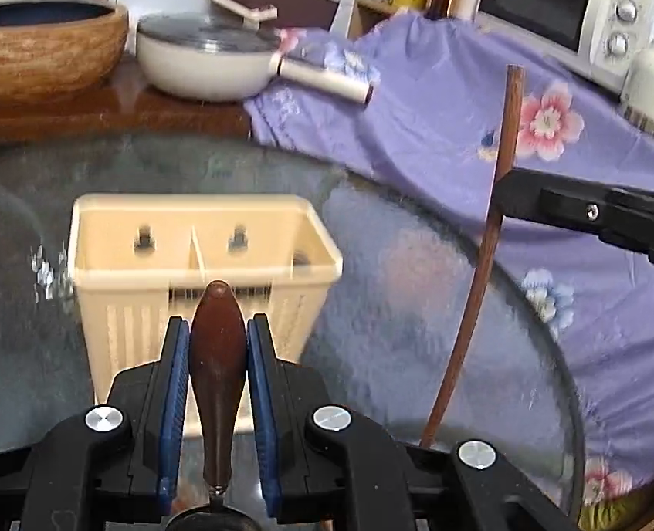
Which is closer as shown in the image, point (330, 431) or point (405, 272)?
point (330, 431)

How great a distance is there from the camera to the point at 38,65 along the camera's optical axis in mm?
594

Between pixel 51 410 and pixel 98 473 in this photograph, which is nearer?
pixel 98 473

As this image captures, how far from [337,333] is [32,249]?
0.314 meters

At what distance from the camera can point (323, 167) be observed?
71.2cm

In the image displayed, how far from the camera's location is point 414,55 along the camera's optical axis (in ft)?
3.428

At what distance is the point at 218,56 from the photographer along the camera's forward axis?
0.724 meters

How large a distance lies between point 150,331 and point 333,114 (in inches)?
27.79

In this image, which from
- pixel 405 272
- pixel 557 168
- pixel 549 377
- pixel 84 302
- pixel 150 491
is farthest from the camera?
pixel 557 168

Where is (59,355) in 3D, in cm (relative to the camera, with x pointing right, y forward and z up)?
(-20.9, 33.1, -7.8)

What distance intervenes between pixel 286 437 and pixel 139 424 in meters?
0.028

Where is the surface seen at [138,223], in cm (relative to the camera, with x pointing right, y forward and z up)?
(-11.1, 26.5, 2.4)

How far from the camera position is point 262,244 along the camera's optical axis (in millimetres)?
306

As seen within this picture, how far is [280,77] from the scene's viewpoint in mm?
849

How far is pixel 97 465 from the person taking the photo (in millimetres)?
69

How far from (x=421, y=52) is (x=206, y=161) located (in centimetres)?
66.5

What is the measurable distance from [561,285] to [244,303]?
26.24 inches

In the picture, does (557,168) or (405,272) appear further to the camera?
(557,168)

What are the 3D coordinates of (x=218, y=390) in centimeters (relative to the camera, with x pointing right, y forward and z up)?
(-2.6, 11.4, -3.2)

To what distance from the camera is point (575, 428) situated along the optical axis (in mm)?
407

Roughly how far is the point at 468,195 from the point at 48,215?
0.669 metres

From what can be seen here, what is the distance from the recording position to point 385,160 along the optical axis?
842 mm

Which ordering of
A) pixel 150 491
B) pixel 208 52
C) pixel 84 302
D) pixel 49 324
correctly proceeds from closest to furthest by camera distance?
pixel 150 491 → pixel 84 302 → pixel 49 324 → pixel 208 52
